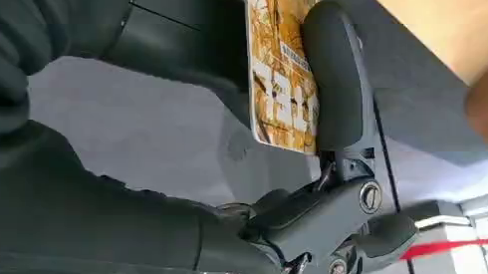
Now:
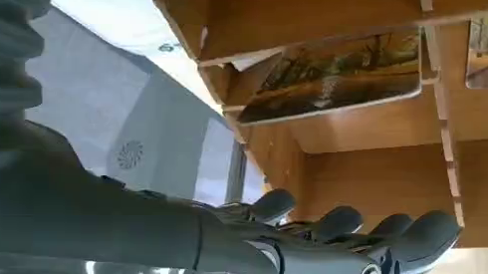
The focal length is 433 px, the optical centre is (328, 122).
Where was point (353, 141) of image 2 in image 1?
out of view
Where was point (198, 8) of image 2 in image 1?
out of view
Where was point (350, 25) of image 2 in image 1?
out of view
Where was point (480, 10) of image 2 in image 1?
out of view
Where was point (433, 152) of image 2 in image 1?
out of view
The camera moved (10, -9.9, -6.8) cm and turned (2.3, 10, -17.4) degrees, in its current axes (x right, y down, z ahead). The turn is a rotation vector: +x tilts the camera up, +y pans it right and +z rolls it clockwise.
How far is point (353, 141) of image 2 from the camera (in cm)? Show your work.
Match in image 1: out of view, so can't triangulate
Depth by eye ≈ 27.9 cm
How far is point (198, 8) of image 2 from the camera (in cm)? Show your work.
Match in image 1: out of view, so can't triangulate
Depth by eye ≈ 19.3 cm
